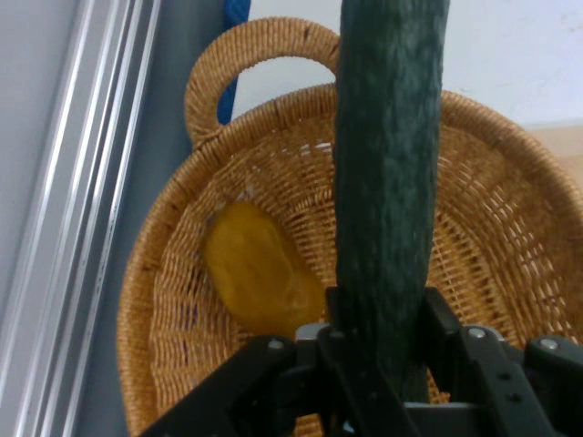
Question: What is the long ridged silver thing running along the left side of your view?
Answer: A metal rail or profile

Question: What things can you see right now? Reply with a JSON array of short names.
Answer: ["cucumber", "yellow-orange vegetable", "wicker basket", "black gripper", "silver metal rail"]

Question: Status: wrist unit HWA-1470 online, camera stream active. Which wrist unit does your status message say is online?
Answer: HWA-1470

Question: the cucumber seen at x=389, y=163 vs the yellow pepper seen at x=259, y=270, which is further away
Answer: yellow pepper

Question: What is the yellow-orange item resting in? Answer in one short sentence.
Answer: It is resting in a round woven wicker basket.

